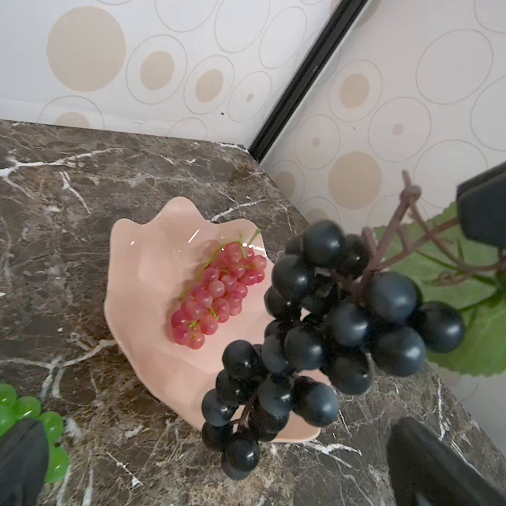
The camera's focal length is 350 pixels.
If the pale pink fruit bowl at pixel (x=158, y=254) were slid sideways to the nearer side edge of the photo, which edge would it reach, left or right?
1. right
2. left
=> 2
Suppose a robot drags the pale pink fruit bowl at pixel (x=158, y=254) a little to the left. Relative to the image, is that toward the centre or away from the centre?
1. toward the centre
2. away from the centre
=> 2
